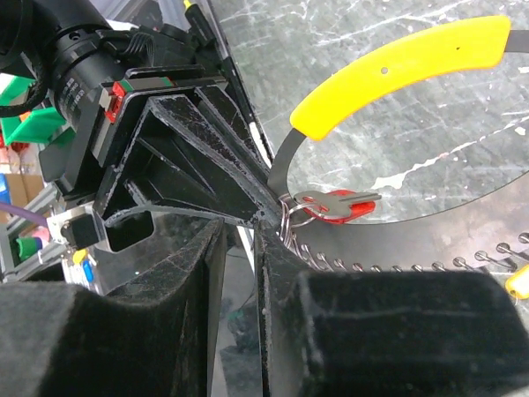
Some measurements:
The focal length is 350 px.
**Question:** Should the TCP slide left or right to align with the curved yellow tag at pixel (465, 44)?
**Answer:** It's right for the curved yellow tag at pixel (465, 44).

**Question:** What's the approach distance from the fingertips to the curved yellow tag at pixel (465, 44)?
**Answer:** About 2.8 centimeters.

